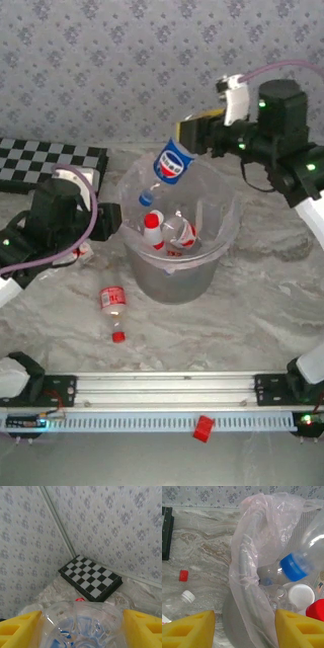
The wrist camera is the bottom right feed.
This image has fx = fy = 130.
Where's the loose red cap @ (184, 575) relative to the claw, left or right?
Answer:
left
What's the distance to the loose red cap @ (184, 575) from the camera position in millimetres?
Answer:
338 millimeters
